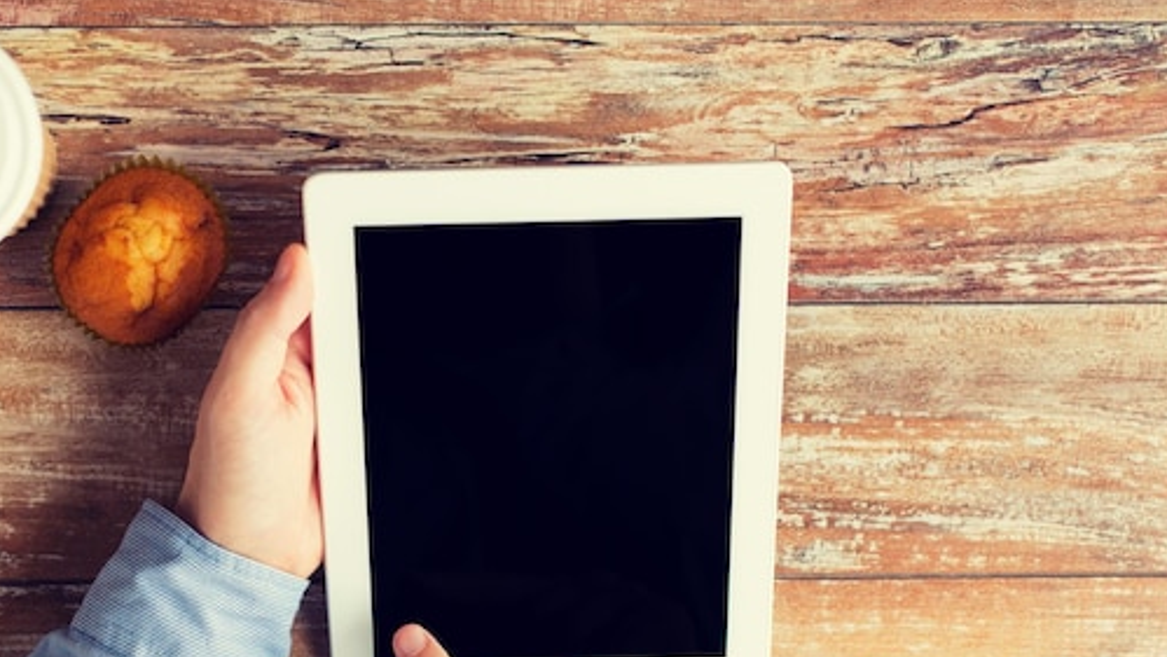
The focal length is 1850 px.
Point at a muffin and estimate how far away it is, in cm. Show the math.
Pixel: (141, 253)
Edges: (85, 323), (197, 183)
Size in the image = √((197 − 85)² + (323 − 183)²) = 179 px
Physical size ≈ 7.1 cm
Depth = focal length × physical size ÷ size in the image = 1850 × 7.1 ÷ 179 = 73.4 cm
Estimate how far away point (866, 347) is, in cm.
78.5
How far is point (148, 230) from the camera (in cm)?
72.6
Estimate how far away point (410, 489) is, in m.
0.757
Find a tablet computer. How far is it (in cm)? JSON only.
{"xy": [553, 422], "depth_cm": 75.1}
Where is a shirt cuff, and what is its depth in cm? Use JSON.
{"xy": [192, 616], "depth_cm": 73.7}
